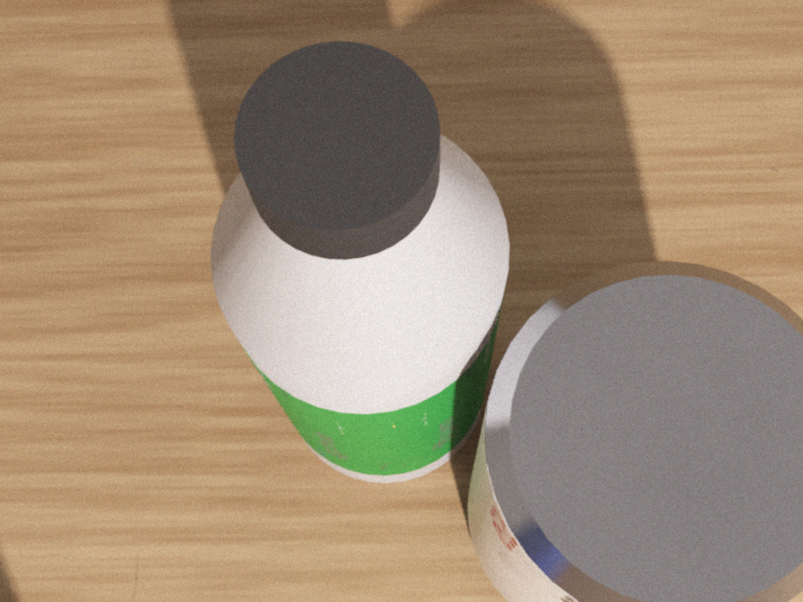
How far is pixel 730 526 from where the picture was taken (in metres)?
0.193

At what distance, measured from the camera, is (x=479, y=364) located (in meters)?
0.235

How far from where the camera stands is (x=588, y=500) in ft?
0.639

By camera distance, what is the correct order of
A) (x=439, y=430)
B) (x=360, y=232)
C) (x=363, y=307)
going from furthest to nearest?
1. (x=439, y=430)
2. (x=363, y=307)
3. (x=360, y=232)

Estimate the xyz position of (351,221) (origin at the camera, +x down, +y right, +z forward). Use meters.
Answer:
(-0.011, -0.007, 0.162)

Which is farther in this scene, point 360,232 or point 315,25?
point 315,25

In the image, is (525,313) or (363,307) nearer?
(363,307)

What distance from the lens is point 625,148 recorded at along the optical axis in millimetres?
345

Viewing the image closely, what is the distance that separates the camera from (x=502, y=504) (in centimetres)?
19.9

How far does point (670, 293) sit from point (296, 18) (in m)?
0.197

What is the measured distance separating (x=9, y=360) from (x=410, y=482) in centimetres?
12.2

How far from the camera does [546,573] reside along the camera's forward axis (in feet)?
0.640

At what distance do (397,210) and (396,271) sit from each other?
0.077 ft

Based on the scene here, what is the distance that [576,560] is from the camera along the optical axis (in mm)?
192

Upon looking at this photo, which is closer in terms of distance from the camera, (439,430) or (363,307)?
(363,307)

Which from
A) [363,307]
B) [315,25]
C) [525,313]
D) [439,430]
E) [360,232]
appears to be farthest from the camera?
[315,25]

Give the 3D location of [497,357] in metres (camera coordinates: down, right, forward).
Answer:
(0.016, 0.028, 0.328)

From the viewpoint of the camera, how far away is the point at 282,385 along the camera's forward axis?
8.62 inches

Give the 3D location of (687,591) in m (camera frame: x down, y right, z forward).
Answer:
(0.048, 0.047, 0.190)

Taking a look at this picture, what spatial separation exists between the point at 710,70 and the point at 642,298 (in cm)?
17.1

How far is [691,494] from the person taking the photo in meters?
0.195

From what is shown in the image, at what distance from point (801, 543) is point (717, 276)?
0.049 m

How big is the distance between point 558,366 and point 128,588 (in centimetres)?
16.5
